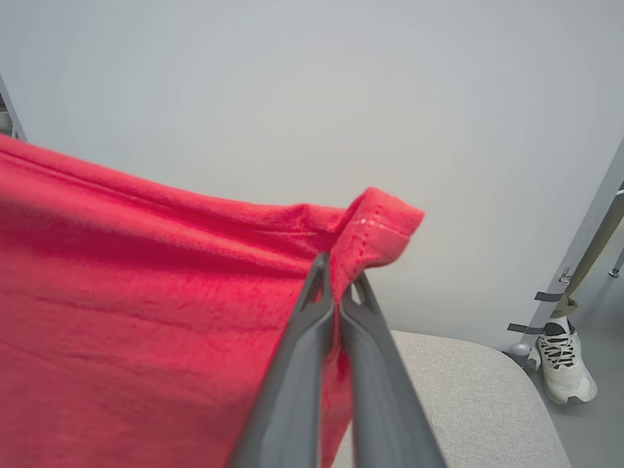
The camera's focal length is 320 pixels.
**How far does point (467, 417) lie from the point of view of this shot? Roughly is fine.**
About 40 cm

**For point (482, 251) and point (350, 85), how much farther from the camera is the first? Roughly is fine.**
About 9 cm

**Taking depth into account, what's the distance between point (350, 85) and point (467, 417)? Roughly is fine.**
About 50 cm

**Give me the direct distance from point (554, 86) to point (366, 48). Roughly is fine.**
About 27 cm

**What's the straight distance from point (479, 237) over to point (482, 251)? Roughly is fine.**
About 3 cm

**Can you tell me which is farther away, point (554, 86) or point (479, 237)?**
Point (479, 237)

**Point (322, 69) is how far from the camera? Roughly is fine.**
About 49 cm

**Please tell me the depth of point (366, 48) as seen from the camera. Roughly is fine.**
About 46 cm

